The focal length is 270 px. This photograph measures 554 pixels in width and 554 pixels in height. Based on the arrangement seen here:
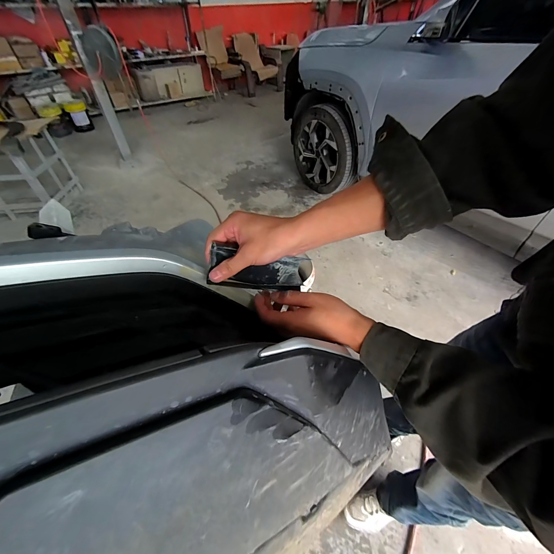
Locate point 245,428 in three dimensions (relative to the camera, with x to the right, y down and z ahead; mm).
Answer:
(-24, 119, 209)

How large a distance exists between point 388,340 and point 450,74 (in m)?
1.70

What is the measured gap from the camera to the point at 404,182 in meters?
0.28

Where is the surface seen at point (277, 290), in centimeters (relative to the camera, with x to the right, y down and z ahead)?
(0.1, 2.0, 37.9)

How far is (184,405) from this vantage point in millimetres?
190

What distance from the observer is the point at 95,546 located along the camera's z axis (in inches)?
5.96

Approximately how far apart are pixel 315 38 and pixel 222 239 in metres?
2.20

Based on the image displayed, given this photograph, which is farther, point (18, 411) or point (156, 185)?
point (156, 185)

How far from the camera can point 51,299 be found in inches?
11.02

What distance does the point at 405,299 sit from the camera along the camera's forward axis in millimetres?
1623

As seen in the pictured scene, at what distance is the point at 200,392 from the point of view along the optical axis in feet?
0.65

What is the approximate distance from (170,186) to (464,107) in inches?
101.74

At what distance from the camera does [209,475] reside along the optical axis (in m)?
0.19

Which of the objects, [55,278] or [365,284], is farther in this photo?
[365,284]

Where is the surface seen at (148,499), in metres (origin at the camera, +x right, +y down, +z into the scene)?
(-0.082, 0.142, 0.169)

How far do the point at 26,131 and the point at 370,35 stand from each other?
2251 mm

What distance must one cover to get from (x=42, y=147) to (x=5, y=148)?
1.740 feet

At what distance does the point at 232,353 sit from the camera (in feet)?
0.68

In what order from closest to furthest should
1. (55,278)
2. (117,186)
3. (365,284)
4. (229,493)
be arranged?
(229,493) → (55,278) → (365,284) → (117,186)

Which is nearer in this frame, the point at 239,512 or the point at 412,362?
the point at 239,512

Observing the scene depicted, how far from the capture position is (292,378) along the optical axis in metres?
0.23

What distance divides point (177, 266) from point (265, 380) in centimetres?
19.5

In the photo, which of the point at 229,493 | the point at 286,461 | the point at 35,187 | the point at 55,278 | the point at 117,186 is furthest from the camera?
the point at 117,186
